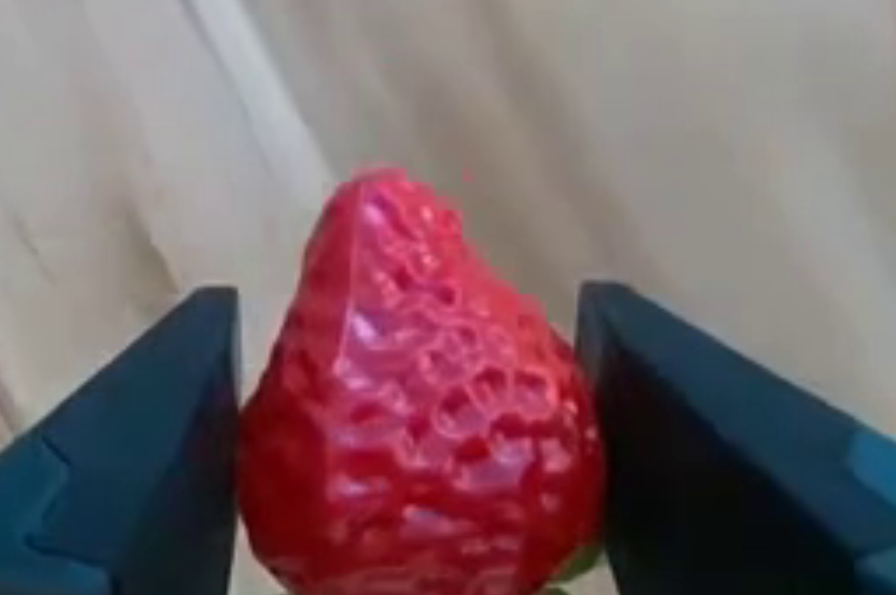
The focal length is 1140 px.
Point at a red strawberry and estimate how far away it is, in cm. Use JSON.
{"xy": [421, 453], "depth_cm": 8.7}
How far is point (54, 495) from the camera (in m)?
0.07
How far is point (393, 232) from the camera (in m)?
0.10
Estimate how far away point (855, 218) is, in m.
0.27
